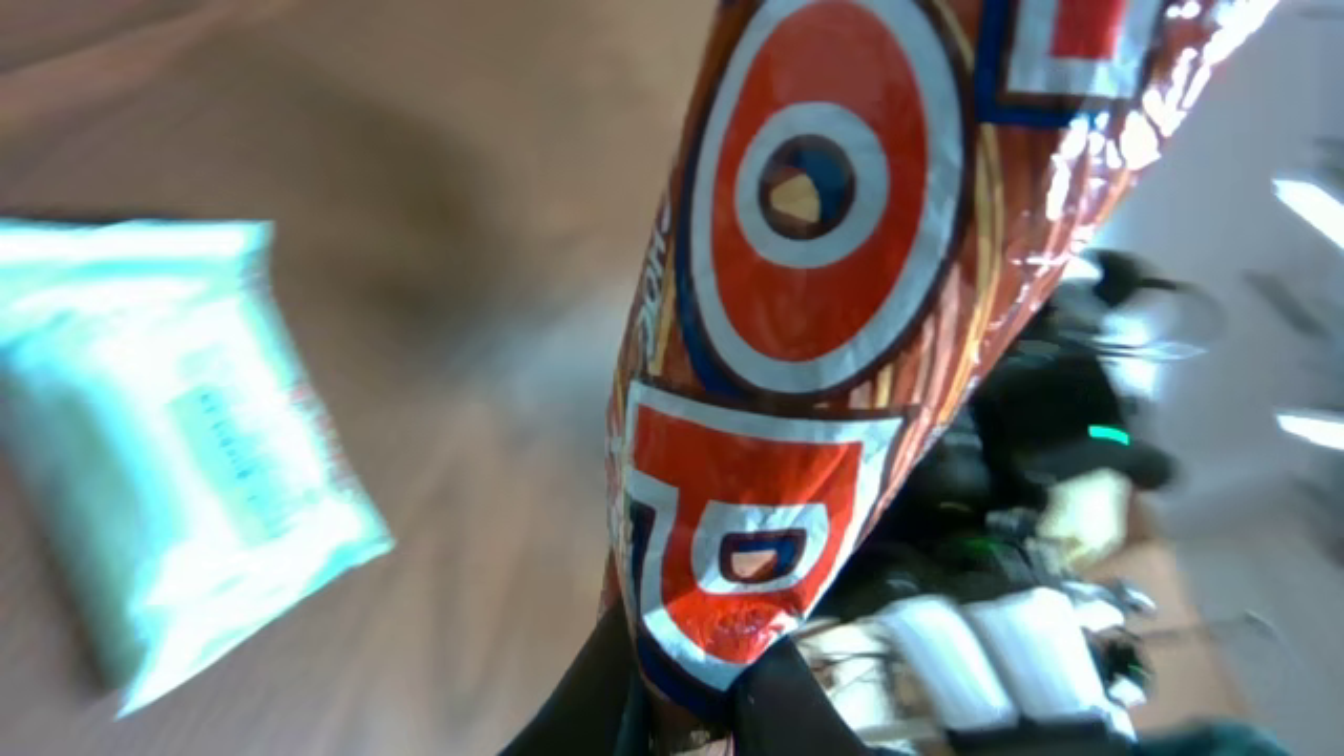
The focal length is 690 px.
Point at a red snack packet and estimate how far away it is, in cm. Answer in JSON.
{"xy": [927, 135], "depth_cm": 5.0}
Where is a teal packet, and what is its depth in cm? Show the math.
Location: (206, 513)
Endpoints: (93, 225), (252, 632)
Size in pixels = √((252 − 93)² + (632 − 225)²) = 437 px
True size ≈ 12.8 cm
Depth = focal length × true size / size in pixels = 690 × 12.8 / 437 = 20.2 cm
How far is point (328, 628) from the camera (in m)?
0.232
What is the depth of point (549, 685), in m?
0.316
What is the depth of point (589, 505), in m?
0.391
